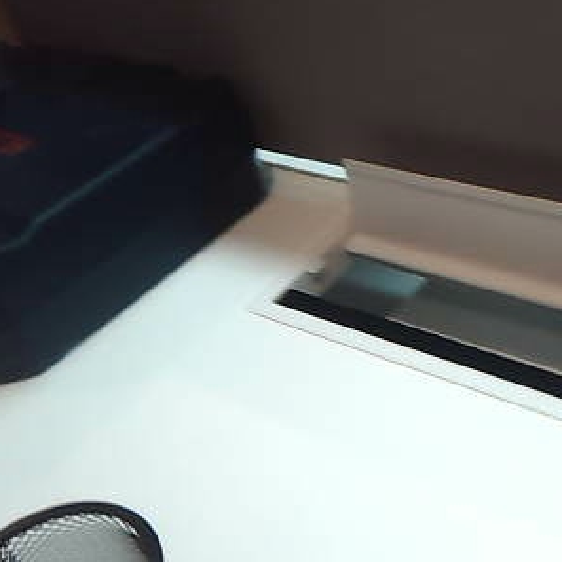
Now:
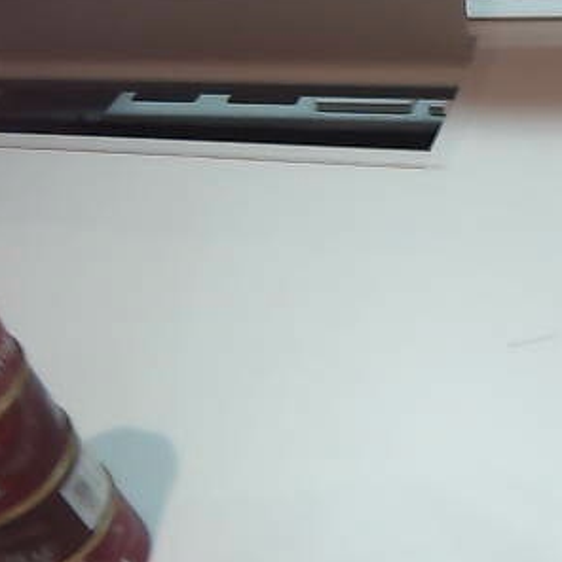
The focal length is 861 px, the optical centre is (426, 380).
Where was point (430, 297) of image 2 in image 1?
out of view
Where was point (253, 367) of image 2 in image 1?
out of view
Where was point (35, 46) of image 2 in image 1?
[399, 230]
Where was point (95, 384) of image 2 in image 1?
out of view
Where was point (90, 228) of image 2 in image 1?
[432, 487]
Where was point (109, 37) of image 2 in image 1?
[478, 241]
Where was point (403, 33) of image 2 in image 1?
out of view
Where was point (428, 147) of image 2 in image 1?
out of view
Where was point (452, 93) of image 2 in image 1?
out of view
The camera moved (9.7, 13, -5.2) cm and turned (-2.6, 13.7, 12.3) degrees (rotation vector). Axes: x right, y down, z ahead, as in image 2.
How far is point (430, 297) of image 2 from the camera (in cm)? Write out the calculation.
Same point in image 1: out of view, so can't triangulate
Depth by eye ≈ 40.9 cm
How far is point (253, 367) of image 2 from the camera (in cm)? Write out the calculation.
Same point in image 1: out of view, so can't triangulate
Depth by eye ≈ 39.7 cm
